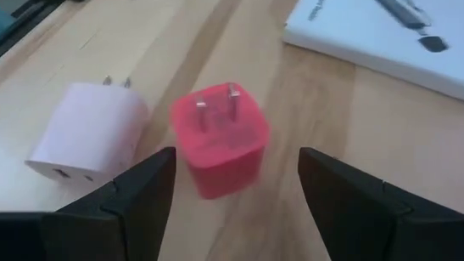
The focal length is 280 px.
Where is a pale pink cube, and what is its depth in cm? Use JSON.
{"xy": [92, 133], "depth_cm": 12.0}
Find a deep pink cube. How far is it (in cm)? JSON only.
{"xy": [220, 137], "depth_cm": 10.5}
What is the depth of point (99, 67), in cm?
18.4
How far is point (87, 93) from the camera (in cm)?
13.5
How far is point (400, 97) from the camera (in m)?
0.155
